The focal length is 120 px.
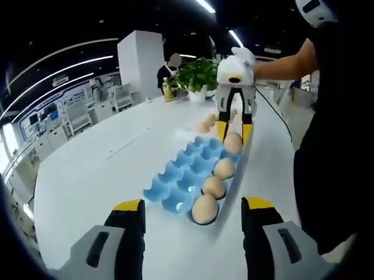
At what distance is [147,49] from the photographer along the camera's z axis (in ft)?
8.423

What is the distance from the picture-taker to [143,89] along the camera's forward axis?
9.486 feet

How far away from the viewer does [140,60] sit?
8.351ft

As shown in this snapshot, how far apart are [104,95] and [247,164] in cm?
363.0

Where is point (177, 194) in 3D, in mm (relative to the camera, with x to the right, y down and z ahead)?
(-24, 95, 211)

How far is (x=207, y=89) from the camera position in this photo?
2.793 ft

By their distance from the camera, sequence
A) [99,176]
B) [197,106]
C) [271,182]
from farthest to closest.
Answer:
[197,106] > [99,176] > [271,182]

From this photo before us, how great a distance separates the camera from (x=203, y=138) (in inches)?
14.50

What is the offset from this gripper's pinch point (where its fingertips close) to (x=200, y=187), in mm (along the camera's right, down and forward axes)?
(19, 31, 89)

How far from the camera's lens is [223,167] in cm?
23.1

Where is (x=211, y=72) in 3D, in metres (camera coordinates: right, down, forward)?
(0.143, -0.496, 0.778)

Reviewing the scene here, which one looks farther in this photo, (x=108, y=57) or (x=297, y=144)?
(x=108, y=57)

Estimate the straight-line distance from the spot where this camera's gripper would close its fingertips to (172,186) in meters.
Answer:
0.102

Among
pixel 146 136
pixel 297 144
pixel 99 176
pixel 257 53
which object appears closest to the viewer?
pixel 99 176

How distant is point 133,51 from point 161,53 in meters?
0.901

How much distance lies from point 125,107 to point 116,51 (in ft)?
9.676

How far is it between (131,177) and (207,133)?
0.839 feet

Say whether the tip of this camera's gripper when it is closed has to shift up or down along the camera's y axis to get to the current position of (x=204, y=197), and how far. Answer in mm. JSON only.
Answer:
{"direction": "down", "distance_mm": 36}

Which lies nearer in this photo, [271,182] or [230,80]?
[230,80]

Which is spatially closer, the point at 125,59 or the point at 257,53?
the point at 125,59

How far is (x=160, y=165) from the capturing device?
325mm

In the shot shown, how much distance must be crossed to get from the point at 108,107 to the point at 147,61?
1.662 m

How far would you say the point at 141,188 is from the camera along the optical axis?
0.258 metres

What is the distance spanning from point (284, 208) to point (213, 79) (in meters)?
0.874

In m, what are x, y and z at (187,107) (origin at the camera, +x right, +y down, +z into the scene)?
(-0.021, -0.223, 0.782)

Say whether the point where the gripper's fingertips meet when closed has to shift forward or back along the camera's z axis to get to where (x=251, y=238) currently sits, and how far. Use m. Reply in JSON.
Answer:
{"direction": "back", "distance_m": 0.066}

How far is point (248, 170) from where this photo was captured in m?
0.280
